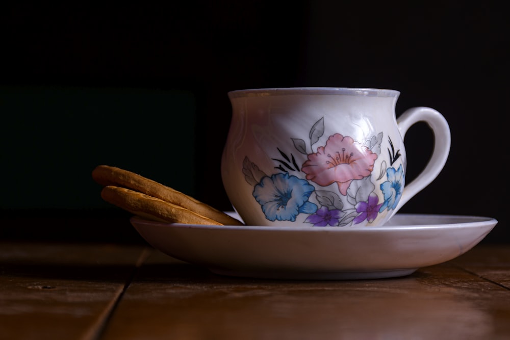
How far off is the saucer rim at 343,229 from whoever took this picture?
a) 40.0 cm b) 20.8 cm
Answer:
a) 40.0 cm
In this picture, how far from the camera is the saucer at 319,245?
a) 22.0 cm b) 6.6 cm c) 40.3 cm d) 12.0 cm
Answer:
c) 40.3 cm
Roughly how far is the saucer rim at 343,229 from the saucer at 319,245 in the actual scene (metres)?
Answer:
0.012 m
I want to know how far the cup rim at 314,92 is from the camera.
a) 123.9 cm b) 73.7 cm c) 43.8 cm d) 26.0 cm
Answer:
c) 43.8 cm
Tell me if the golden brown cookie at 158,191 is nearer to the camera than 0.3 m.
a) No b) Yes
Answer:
a) No
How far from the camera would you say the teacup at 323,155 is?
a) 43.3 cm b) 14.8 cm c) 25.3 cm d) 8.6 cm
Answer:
a) 43.3 cm
